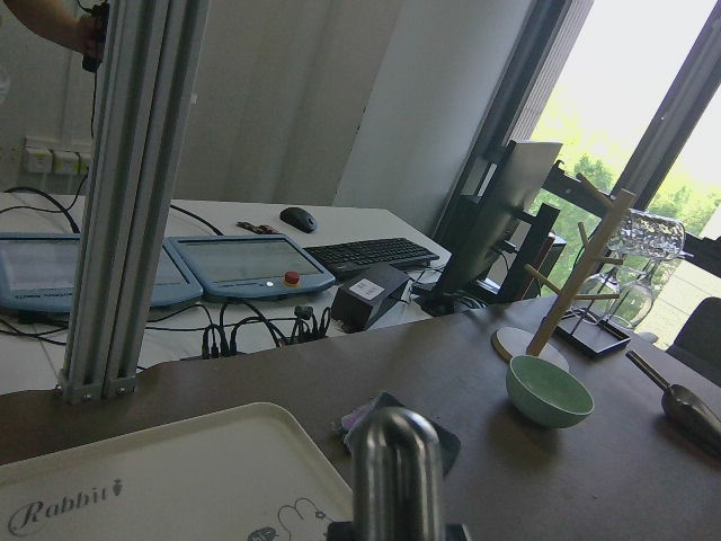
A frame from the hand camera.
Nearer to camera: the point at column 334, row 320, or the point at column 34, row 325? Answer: The point at column 34, row 325
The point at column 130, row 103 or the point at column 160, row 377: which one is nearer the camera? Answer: The point at column 130, row 103
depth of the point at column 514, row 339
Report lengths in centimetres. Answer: 99.0 cm
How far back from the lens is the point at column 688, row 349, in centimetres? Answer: 204.1 cm
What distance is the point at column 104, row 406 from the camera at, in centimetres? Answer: 52.8 cm
